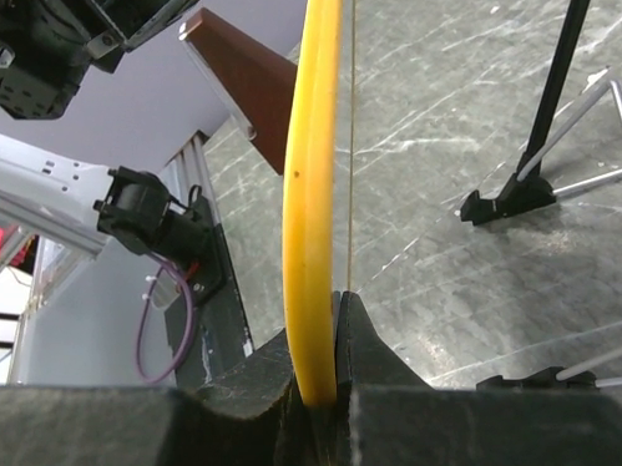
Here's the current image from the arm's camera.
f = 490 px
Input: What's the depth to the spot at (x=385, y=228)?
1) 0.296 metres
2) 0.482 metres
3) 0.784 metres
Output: 2)
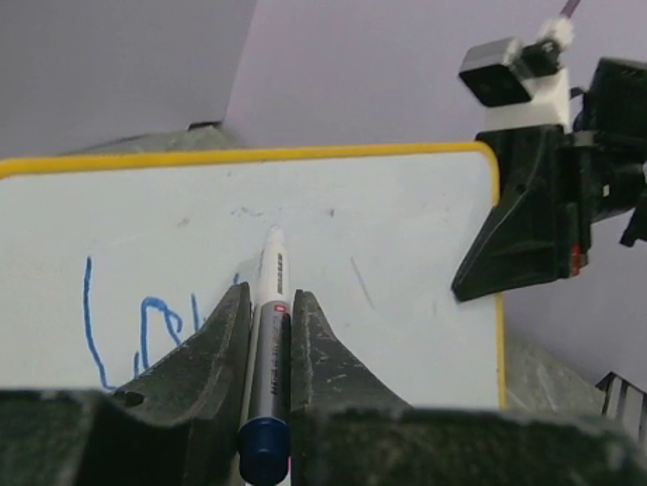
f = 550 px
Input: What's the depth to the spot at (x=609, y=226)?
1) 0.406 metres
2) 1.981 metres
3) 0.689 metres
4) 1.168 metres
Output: 3)
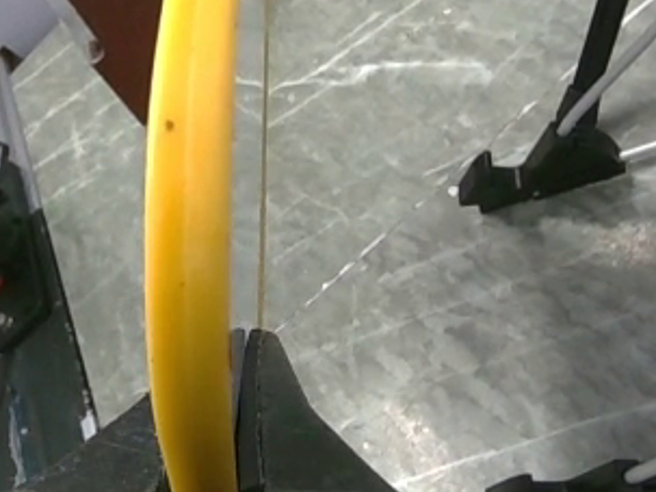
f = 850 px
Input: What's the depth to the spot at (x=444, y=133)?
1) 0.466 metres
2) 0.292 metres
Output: 1)
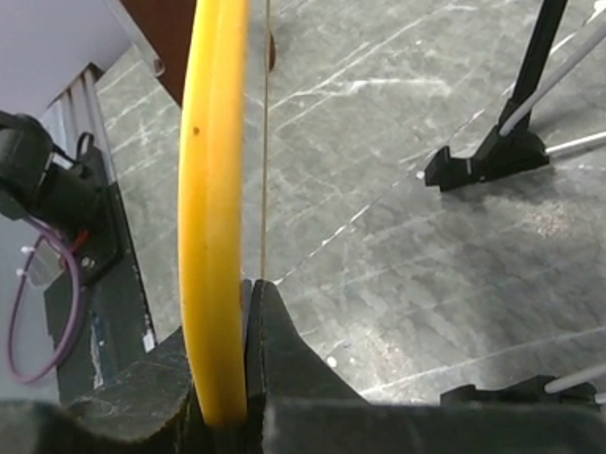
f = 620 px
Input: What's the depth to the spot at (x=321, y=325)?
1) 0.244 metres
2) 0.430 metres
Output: 2)
